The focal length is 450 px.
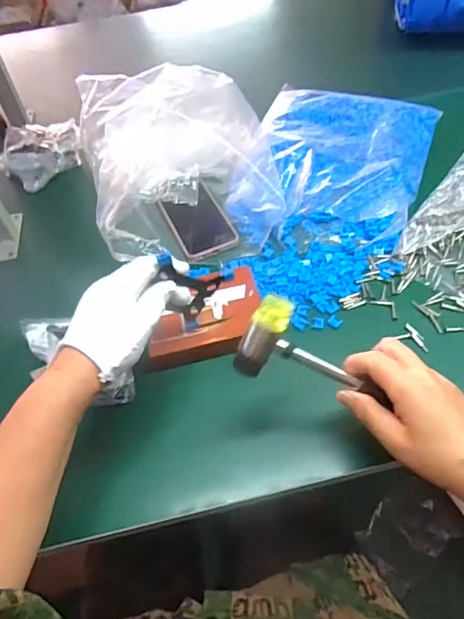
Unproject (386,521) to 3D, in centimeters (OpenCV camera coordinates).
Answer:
(37.5, 51.3, 109.1)

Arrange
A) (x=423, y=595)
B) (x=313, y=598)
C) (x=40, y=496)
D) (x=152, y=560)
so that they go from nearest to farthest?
(x=40, y=496) < (x=313, y=598) < (x=152, y=560) < (x=423, y=595)

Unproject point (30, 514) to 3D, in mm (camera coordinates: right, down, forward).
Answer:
(-150, 153, 337)

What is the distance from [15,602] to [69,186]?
65.2 cm

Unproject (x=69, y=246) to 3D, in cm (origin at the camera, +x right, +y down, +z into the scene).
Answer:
(-28.1, -10.9, 77.7)

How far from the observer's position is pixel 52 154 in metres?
0.733

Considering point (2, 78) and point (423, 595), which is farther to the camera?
point (423, 595)

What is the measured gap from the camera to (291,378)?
0.504 metres

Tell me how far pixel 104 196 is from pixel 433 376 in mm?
487

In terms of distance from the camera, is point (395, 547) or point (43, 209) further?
point (395, 547)

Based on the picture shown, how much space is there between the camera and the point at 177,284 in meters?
0.451

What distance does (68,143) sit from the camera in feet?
2.508

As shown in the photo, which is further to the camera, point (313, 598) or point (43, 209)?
point (43, 209)

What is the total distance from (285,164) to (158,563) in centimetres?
58.5

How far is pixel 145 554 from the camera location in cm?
61.0

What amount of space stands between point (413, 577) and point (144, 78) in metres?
1.191

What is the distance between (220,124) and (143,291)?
46.3 cm

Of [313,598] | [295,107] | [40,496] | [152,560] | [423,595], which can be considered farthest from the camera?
[423,595]

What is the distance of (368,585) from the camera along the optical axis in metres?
0.518

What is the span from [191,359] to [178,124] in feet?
1.444

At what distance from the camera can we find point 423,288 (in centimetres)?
56.1

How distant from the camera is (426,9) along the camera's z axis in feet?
3.079

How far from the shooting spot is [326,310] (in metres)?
0.550
